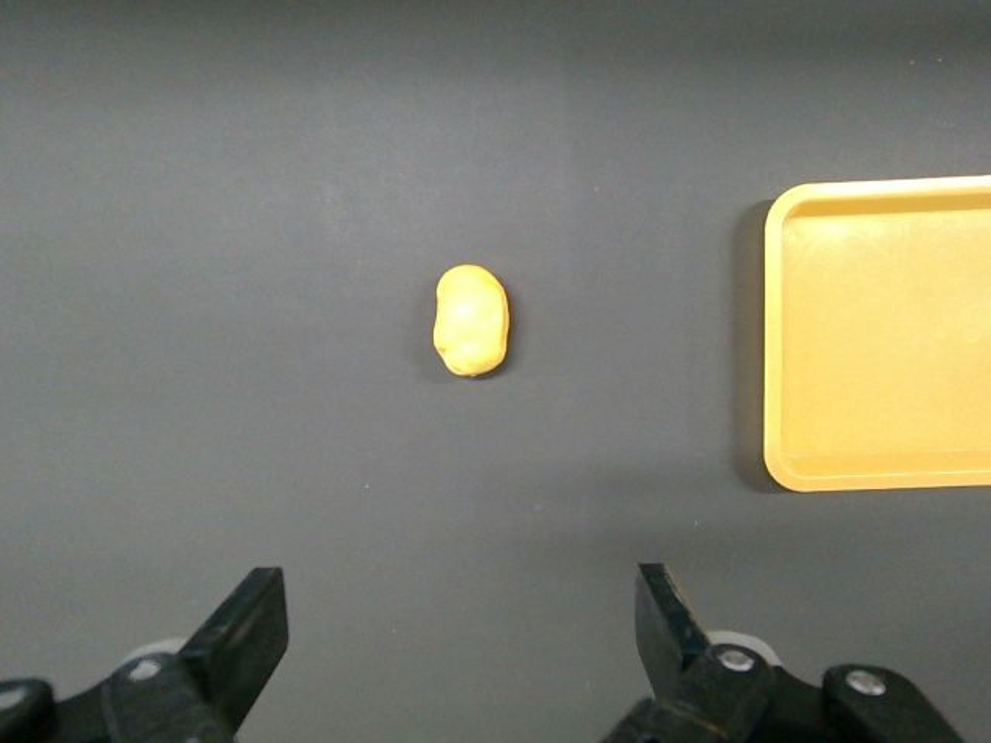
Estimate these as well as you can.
Check whether the camera can see a potato. Format: JSON
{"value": true}
